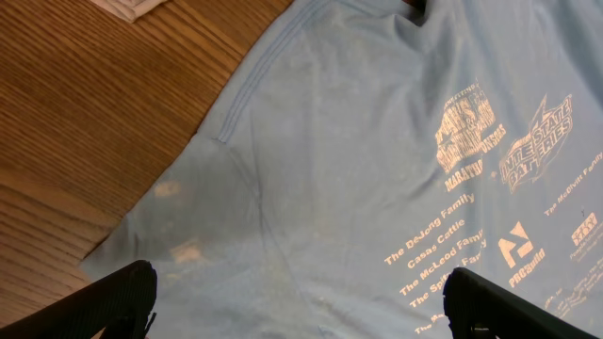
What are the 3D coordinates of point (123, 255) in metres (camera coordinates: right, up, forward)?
(-0.136, -0.065, 0.231)

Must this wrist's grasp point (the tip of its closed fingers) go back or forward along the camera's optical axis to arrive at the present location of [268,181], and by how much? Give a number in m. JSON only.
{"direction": "forward", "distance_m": 0.151}

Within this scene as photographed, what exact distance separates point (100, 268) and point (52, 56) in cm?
15.4

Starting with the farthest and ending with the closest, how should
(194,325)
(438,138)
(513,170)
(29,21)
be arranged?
1. (513,170)
2. (438,138)
3. (194,325)
4. (29,21)

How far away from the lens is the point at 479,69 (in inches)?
11.39

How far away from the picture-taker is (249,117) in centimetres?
23.9

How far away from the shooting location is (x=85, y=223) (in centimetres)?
22.1

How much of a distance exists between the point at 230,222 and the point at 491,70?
28.2 cm

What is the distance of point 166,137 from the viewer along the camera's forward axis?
0.227m

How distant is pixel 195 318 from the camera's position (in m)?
0.252

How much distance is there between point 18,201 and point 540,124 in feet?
1.515

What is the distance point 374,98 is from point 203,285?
0.212 meters

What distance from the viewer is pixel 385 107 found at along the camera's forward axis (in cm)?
26.7

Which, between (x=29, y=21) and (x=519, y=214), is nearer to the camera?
(x=29, y=21)

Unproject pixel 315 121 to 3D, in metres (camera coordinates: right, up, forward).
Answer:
(0.011, 0.040, 0.252)

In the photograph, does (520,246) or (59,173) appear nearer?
(59,173)

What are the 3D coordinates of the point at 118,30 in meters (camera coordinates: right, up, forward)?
(-0.127, 0.096, 0.209)

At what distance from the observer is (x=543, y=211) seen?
334 mm

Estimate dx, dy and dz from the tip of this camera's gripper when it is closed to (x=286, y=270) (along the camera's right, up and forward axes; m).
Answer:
(-0.012, -0.054, 0.170)

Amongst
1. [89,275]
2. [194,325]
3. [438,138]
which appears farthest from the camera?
[438,138]

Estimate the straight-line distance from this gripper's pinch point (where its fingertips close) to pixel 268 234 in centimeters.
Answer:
16.5

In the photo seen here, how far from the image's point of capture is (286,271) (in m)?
0.266

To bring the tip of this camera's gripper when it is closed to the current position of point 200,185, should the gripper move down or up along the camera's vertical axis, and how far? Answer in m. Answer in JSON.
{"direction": "up", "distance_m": 0.022}

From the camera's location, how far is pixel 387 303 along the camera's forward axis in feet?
0.969

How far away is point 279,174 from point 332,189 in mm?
48

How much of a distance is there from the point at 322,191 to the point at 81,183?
181 mm
